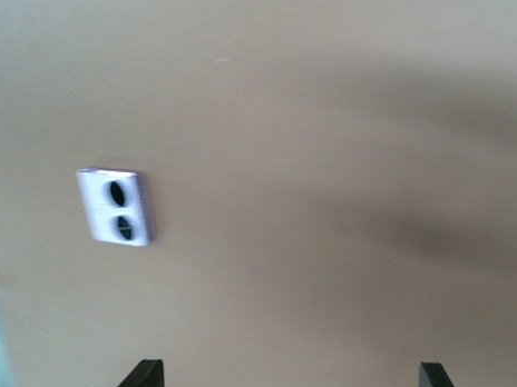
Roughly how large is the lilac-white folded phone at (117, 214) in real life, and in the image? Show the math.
True size: about 8.9 cm
Edge pixels: (107, 169), (124, 245)
Size in the image = sqrt((124 - 107)^2 + (245 - 169)^2) = 78 px
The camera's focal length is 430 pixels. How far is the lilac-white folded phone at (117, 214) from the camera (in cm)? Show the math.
Depth = focal length * true size / size in the image = 430 * 8.9 / 78 = 49.1 cm
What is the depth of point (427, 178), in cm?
35.2
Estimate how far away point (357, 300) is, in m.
0.418
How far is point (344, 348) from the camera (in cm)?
44.5
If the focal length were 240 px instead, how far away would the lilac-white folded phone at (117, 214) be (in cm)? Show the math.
Depth = focal length * true size / size in the image = 240 * 8.9 / 78 = 27.4 cm
